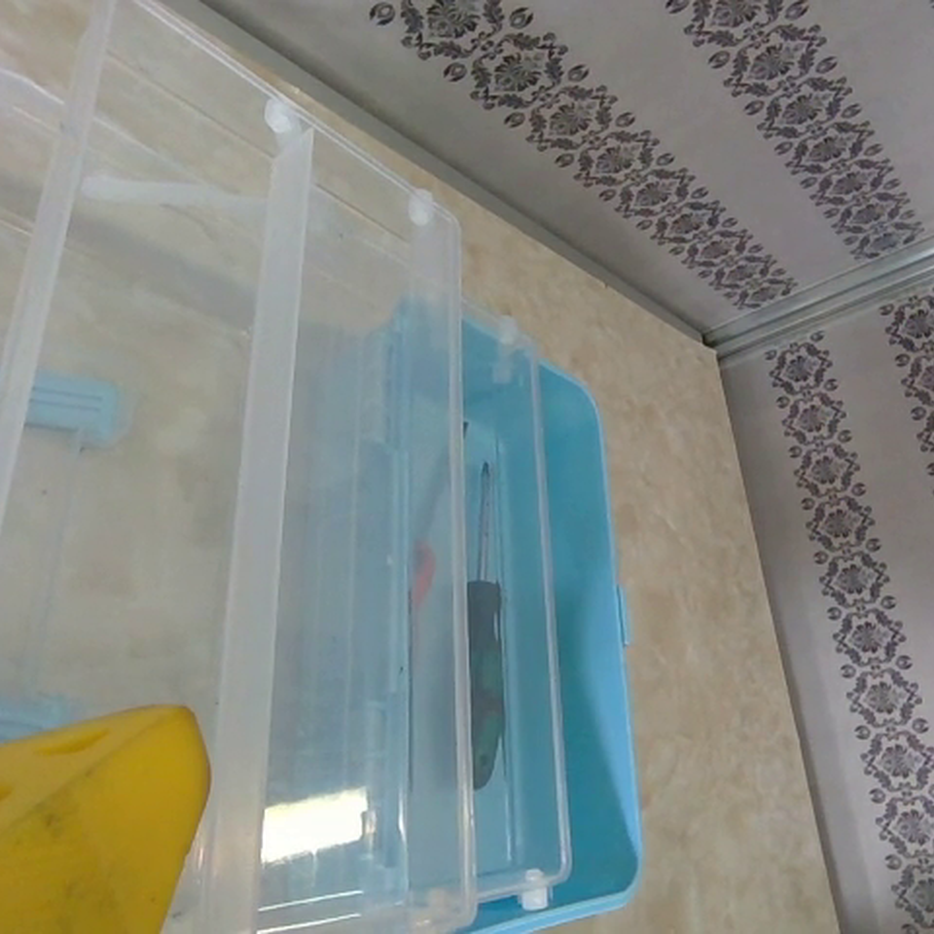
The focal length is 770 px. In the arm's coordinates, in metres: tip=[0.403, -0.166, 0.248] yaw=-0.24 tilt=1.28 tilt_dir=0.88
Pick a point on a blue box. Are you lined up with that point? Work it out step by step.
Blue box: at (596, 643)
Where the gripper would land if lowered vertically: left of the picture
Offset right in the picture ≈ 0.240 m
Offset up in the picture ≈ 0.127 m
Picture right, in the arm's axes = (cos(yaw), sin(yaw)) = (cos(-0.24), sin(-0.24)) = (0.971, -0.238)
Picture up, in the arm's axes = (-sin(yaw), cos(yaw)) = (0.238, 0.971)
Move = offset right × picture right + offset up × picture up = 0.240 × (0.971, -0.238) + 0.127 × (0.238, 0.971) = (0.263, 0.066) m
Target = tip + move = (0.403, -0.166) + (0.263, 0.066) = (0.666, -0.100) m
Distance to move = √(0.263² + 0.066²) = 0.271 m
Lined up (within 0.02 m)? 0.271 ≥ 0.02, so no
